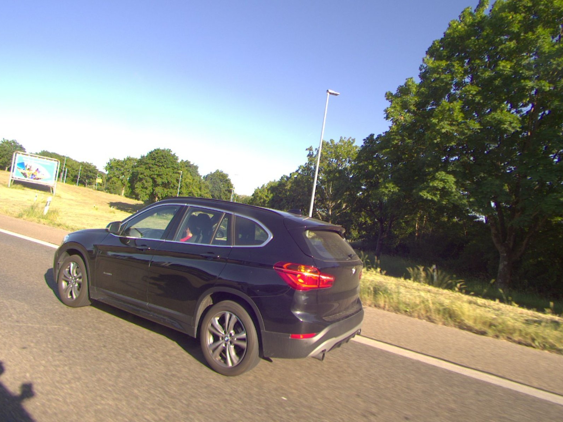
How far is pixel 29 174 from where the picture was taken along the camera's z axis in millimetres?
77633

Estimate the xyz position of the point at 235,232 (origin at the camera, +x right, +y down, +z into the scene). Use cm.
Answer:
(-51, 23, 386)

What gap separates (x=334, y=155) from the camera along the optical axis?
1580 inches

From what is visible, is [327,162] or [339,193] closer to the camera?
[339,193]

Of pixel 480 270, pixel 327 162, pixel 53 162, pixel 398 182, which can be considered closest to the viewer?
pixel 398 182

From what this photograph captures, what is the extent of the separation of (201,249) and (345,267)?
5.12ft

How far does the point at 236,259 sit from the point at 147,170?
72543mm

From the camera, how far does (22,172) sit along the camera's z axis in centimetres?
7705

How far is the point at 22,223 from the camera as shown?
13908mm

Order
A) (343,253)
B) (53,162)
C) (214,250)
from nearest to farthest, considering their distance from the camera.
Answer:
(343,253) < (214,250) < (53,162)

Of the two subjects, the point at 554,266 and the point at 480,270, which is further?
the point at 480,270

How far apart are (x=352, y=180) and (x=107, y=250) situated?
83.8ft

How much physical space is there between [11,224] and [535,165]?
22682 millimetres

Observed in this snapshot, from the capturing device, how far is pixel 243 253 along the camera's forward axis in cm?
333

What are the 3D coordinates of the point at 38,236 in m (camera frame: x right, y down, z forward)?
(-7.67, 0.77, 10.98)

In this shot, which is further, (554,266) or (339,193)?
(339,193)

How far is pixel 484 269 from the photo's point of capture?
3014cm

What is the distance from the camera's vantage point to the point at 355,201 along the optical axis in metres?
31.4

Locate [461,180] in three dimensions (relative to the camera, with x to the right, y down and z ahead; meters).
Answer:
(9.36, -1.54, 18.06)

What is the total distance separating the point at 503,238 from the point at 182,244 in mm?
22321

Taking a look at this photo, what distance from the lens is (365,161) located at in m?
31.8

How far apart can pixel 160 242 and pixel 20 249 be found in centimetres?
653

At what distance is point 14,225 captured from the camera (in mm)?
12927
